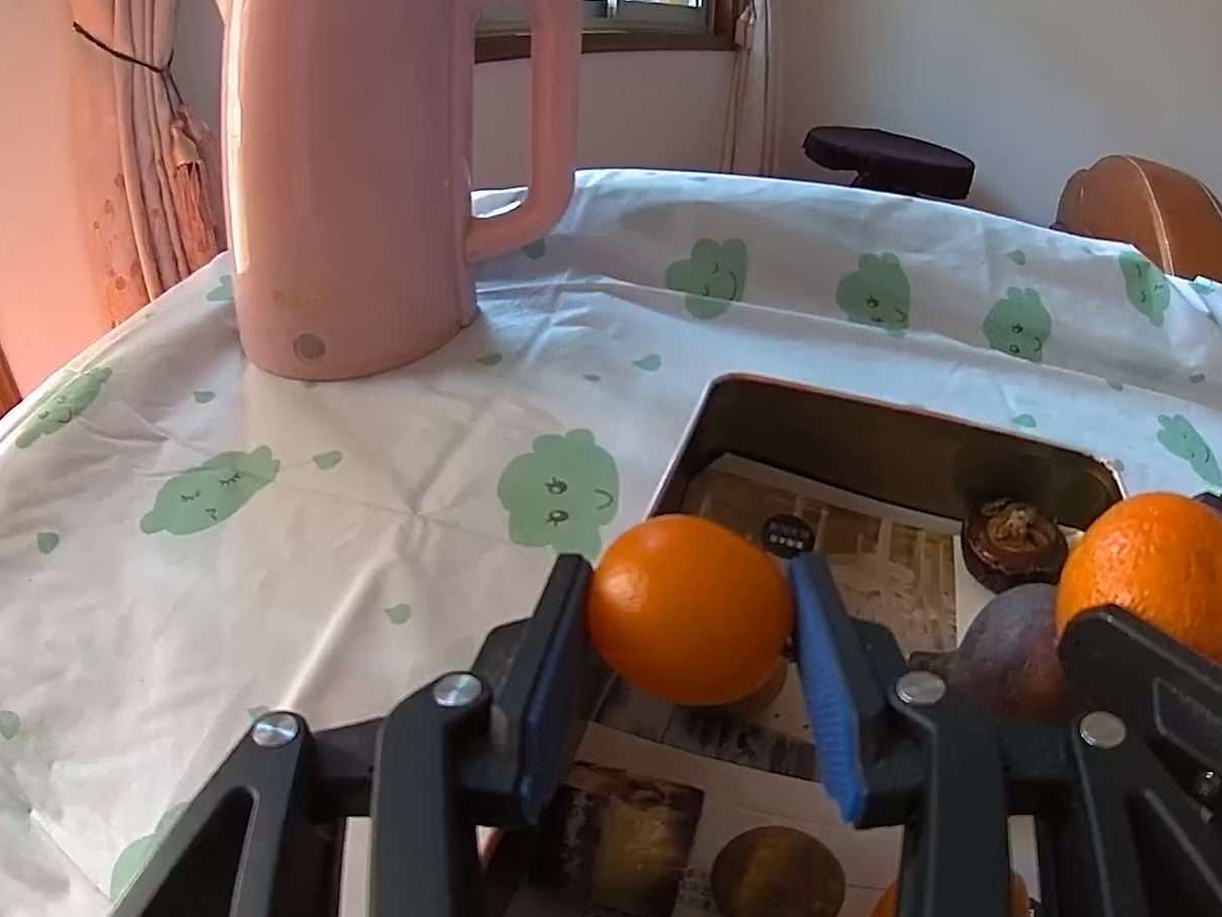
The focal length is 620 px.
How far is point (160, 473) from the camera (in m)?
0.20
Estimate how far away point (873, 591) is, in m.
0.19
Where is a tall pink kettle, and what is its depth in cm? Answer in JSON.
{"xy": [347, 82], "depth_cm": 21.0}
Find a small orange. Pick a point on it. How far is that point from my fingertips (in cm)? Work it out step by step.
Where the fingertips would meet: pixel (688, 576), depth ≈ 13.1 cm
Small orange: pixel (686, 601), depth ≈ 10.2 cm
Ahead = object depth − fingertip depth = 10.2 − 13.1 = -2.9 cm
Right of the fingertips ≈ 0.0 cm
Down from the fingertips ≈ -0.3 cm
Straight-line distance = √(ahead² + right² + down²) = √((-2.9)² + 0.0² + (-0.3)²) = 2.9 cm
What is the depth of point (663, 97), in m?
1.77
